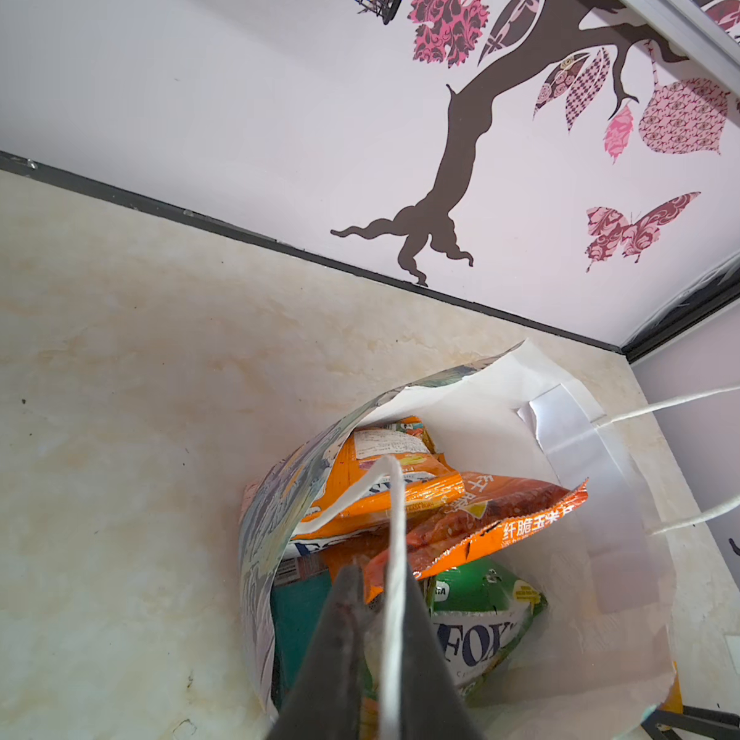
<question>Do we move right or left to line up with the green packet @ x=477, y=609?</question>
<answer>Right</answer>
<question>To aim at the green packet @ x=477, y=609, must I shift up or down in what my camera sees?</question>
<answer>Down</answer>
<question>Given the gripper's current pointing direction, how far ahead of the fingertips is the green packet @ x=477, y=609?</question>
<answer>84 mm</answer>
